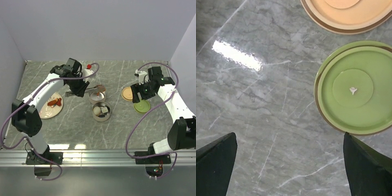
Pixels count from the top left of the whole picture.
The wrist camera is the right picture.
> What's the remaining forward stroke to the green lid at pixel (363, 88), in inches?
3.9 inches forward.
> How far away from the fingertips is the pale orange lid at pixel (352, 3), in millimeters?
160 millimeters in a straight line.
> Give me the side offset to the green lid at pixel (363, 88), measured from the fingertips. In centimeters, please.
Around 8.3 centimeters right.
